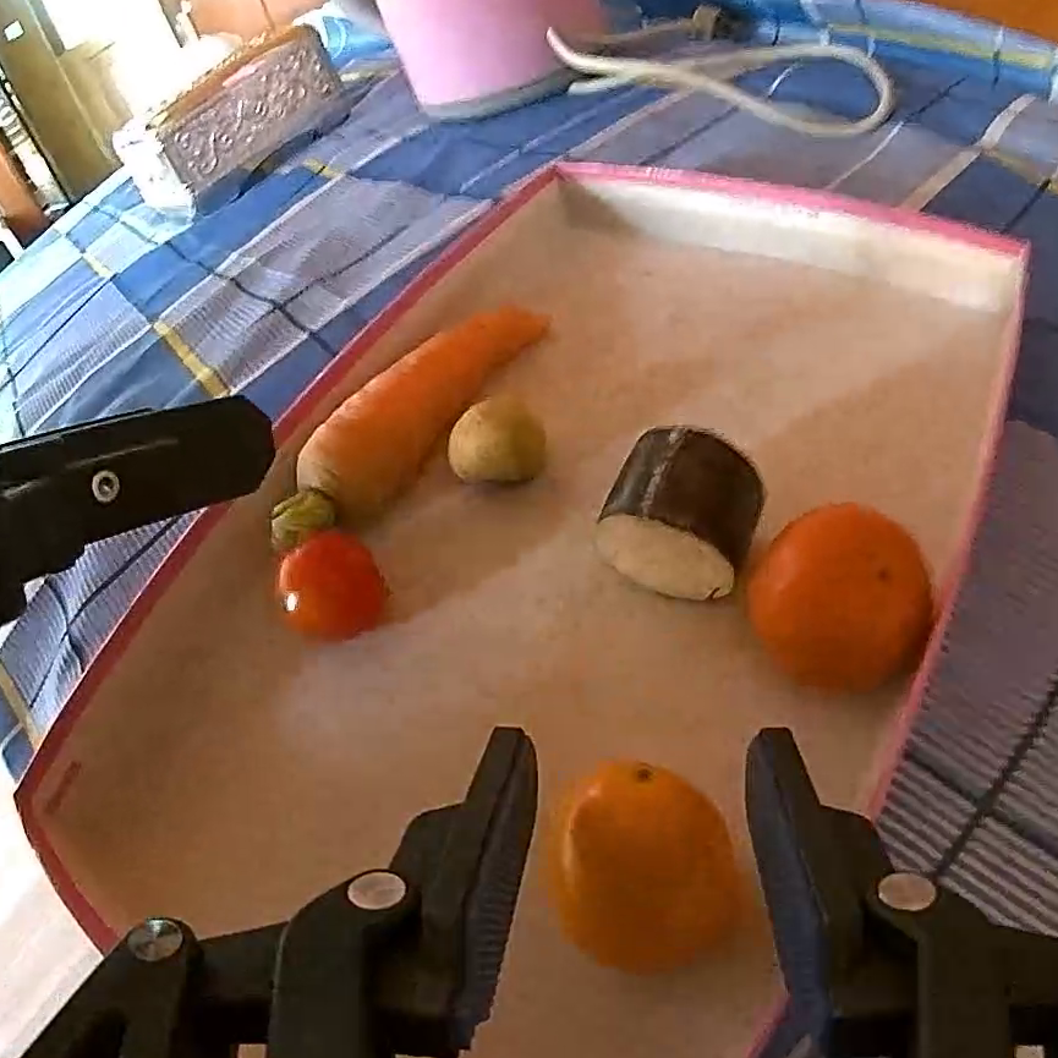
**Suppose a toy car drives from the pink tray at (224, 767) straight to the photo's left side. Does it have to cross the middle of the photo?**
no

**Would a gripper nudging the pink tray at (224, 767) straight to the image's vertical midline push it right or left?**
right

